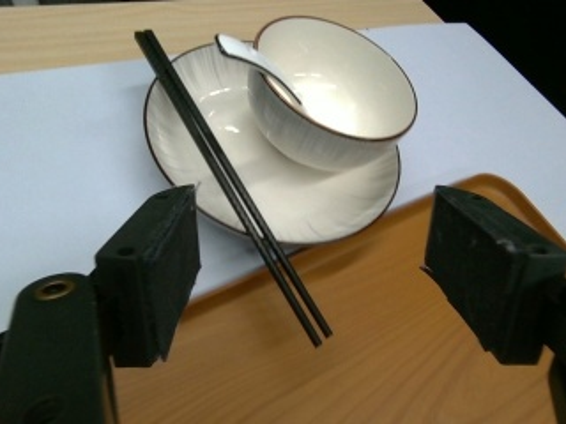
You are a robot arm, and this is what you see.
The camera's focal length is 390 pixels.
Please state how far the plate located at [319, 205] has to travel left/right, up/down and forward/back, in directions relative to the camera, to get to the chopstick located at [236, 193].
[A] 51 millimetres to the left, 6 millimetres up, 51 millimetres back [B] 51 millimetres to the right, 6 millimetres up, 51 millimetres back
A
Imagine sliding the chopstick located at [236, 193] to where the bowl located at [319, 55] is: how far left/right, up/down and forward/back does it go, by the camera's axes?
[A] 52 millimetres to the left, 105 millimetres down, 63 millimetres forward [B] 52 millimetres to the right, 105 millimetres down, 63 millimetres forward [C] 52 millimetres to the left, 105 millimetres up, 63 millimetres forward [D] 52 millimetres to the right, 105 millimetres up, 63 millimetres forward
D
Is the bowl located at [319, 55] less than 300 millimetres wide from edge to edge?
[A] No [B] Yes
B
